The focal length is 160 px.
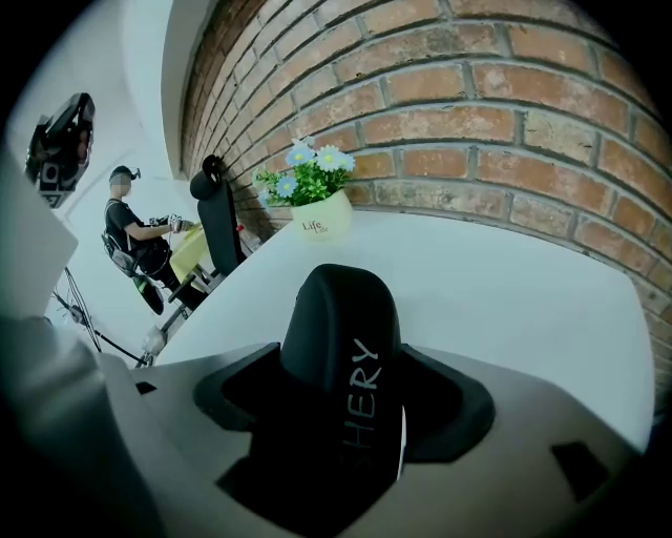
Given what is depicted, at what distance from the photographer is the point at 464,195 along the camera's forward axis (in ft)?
0.67

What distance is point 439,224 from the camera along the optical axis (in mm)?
248

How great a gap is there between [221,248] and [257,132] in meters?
0.63

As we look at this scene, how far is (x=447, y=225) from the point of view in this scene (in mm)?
240

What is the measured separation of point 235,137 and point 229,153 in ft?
0.44

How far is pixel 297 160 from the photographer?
0.19 meters

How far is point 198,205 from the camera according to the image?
777 mm

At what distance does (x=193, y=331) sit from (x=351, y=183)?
0.47 meters

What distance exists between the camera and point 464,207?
0.712 feet

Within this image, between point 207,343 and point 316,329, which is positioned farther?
point 207,343

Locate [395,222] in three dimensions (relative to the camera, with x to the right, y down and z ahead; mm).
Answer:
(112, -92, 292)

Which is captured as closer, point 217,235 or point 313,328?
point 313,328

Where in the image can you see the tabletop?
(504, 284)

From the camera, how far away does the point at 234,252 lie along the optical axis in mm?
660

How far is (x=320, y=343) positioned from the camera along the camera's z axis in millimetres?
86

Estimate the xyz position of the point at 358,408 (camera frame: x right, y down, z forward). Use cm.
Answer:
(1.2, 7.7, 7.2)

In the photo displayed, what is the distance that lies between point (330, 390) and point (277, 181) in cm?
29.0

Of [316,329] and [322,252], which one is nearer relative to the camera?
[316,329]
